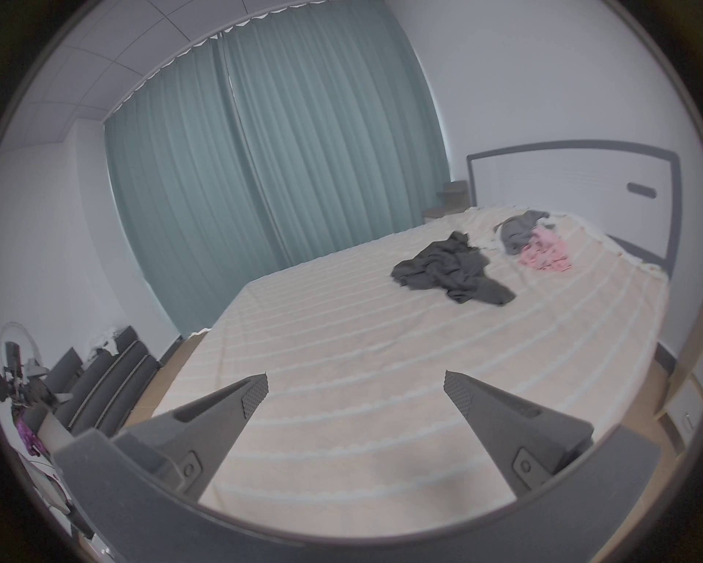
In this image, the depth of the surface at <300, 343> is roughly 55 cm.
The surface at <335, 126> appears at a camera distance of 126 cm.
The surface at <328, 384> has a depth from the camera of 39 cm.
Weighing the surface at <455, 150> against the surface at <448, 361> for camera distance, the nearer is the surface at <448, 361>.
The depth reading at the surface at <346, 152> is 136 cm.
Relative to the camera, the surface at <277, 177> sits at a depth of 135 cm.
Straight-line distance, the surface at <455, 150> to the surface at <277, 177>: 155 cm.
